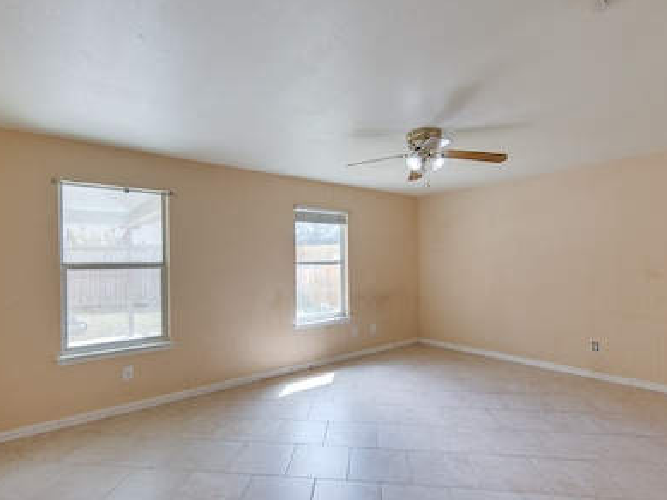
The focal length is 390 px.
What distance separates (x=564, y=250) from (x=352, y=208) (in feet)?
8.68

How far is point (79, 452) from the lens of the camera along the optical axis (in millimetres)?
2658

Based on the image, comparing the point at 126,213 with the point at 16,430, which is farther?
the point at 126,213

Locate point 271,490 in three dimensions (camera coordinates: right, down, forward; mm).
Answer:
(-374, 1446, 2249)

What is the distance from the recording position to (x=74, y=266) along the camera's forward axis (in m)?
3.20

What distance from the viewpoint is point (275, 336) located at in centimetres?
453

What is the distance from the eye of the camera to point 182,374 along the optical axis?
3762mm

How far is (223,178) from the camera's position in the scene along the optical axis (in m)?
4.14

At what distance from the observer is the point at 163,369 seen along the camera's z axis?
3.64m

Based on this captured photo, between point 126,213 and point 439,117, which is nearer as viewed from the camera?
point 439,117

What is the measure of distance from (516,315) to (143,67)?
4.93 meters

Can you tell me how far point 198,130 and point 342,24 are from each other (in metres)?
1.73

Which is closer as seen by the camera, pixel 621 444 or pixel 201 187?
pixel 621 444

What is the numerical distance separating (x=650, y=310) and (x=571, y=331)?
30.8 inches

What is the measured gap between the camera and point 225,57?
202 centimetres

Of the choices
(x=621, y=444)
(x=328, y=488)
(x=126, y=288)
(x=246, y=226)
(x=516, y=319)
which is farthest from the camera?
(x=516, y=319)

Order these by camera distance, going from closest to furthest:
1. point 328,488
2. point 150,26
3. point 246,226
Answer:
1. point 150,26
2. point 328,488
3. point 246,226

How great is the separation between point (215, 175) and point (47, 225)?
1581 millimetres

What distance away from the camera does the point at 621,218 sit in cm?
427

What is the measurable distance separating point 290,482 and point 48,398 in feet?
7.13

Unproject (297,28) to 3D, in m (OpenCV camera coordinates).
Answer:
(-0.17, -1.00, 1.80)

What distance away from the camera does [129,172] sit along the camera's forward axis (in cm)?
352

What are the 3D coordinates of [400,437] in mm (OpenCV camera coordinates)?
(511, 1464, 2969)
